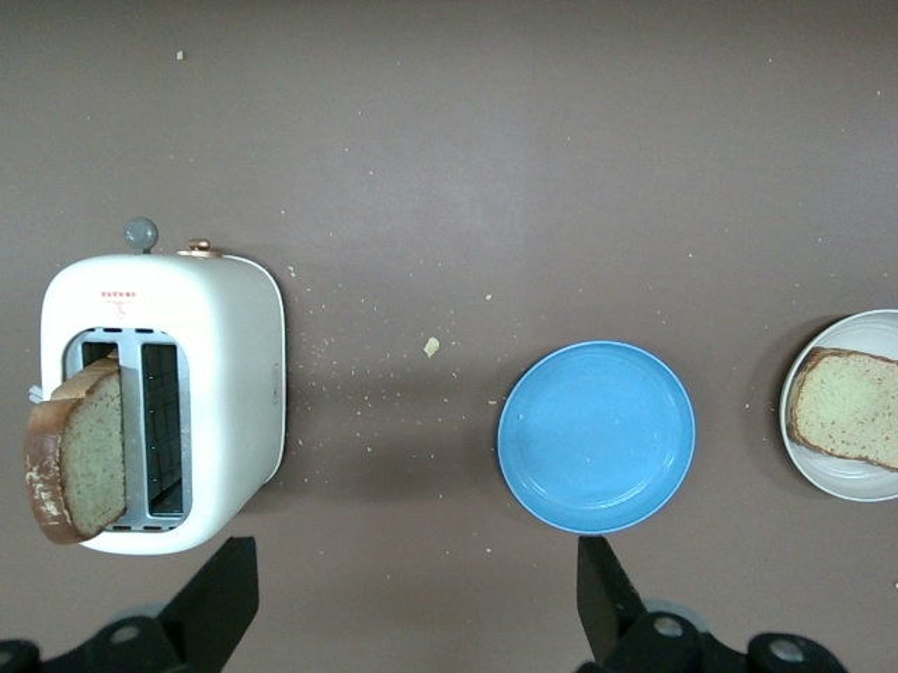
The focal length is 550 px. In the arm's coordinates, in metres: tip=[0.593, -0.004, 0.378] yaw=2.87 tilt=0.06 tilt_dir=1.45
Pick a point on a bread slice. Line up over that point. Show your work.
Bread slice: at (73, 438)
Spot straight below the gripper: (439, 346)
Gap right in the image ≈ -0.220 m
Gap up in the image ≈ -0.018 m
Image right, in the arm's axes = (cos(yaw), sin(yaw)) = (cos(2.87), sin(2.87)) = (-0.963, 0.268)
Image up, in the arm's axes = (-sin(yaw), cos(yaw)) = (-0.268, -0.963)
Move = gap right · image right + gap up · image up = -0.220 · (-0.963, 0.268) + (-0.018) · (-0.268, -0.963) = (0.217, -0.042) m
Target = tip + move = (0.593, -0.004) + (0.217, -0.042) = (0.810, -0.046) m
Distance to move = √(0.217² + (-0.042)²) = 0.221 m
Lined up already (within 0.02 m)? 0.221 ≥ 0.02, so no
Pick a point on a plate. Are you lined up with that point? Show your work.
Plate: at (597, 424)
Spot straight below the gripper: (439, 346)
Gap right in the image ≈ 0.159 m
Gap up in the image ≈ -0.082 m
Image right, in the arm's axes = (cos(yaw), sin(yaw)) = (cos(2.87), sin(2.87)) = (-0.963, 0.268)
Image up, in the arm's axes = (-sin(yaw), cos(yaw)) = (-0.268, -0.963)
Move = gap right · image right + gap up · image up = 0.159 · (-0.963, 0.268) + (-0.082) · (-0.268, -0.963) = (-0.131, 0.122) m
Target = tip + move = (0.593, -0.004) + (-0.131, 0.122) = (0.462, 0.118) m
Distance to move = √((-0.131)² + 0.122²) = 0.179 m
Lined up (within 0.02 m)? 0.179 ≥ 0.02, so no
